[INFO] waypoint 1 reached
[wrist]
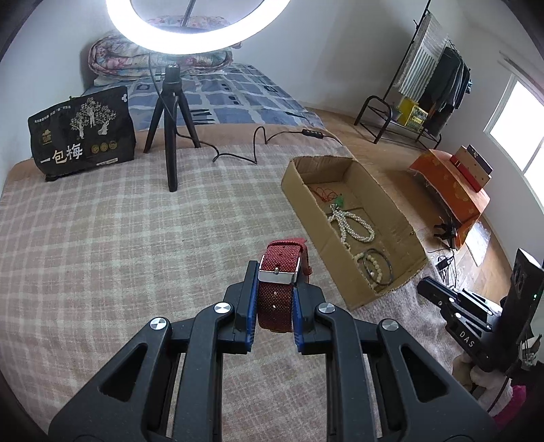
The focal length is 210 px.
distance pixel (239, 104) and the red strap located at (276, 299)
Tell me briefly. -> approx 71.1 cm
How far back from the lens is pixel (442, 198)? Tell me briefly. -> 122.8 cm.
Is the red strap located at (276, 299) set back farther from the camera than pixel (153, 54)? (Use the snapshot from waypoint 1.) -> No
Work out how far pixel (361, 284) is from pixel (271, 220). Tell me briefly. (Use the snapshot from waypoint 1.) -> My estimate is 16.8 cm.
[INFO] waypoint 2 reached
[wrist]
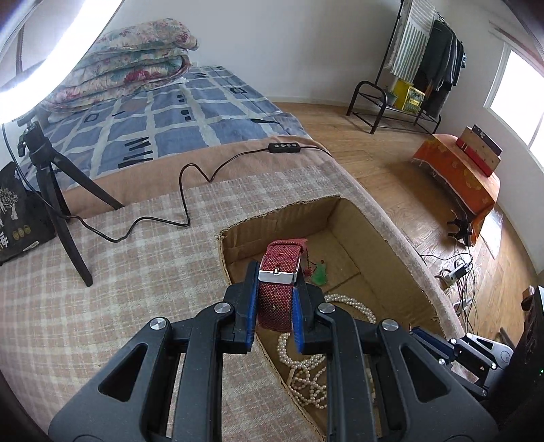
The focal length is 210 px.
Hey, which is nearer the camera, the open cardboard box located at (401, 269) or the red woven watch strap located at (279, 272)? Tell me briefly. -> The red woven watch strap is closer to the camera.
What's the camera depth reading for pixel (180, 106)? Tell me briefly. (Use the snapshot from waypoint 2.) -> Somewhere near 56.0 cm.
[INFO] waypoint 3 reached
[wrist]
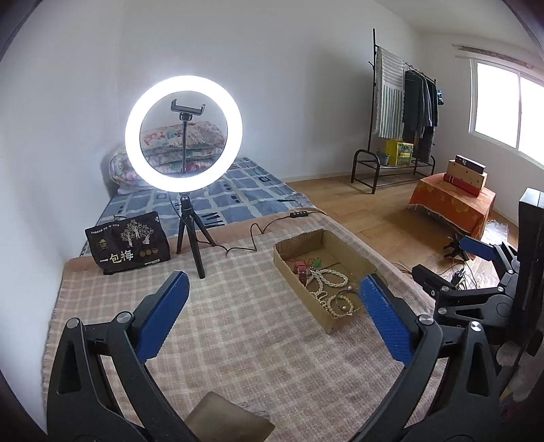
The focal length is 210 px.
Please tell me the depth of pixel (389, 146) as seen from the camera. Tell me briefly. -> That's 196.9 cm.
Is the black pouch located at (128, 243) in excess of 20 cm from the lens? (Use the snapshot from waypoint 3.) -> Yes
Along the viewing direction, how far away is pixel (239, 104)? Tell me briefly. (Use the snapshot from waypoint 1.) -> Close to 65.5 cm.
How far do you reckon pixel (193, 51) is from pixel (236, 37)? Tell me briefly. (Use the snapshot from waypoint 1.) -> They're about 6.4 cm apart.
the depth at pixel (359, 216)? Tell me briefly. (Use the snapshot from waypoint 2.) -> That's 24.6 cm.
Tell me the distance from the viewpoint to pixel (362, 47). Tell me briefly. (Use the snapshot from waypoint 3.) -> I'd say 163.0 cm.
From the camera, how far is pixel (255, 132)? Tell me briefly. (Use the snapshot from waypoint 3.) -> That's 171.1 cm.
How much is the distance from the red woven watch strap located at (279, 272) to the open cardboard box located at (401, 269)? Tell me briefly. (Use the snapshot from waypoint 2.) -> They're about 18.2 cm apart.
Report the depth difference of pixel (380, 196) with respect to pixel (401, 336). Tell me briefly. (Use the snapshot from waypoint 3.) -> Pixel (380, 196) sits 177.7 cm further back.
